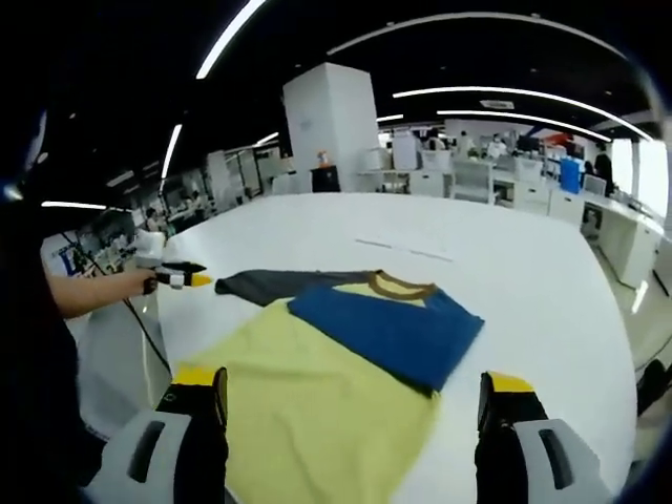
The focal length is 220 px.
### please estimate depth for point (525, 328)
0.26 metres

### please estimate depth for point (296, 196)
1.58 metres

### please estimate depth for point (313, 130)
2.71 metres

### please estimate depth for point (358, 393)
0.24 metres

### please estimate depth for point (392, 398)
0.22 metres

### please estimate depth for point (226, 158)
4.57 metres

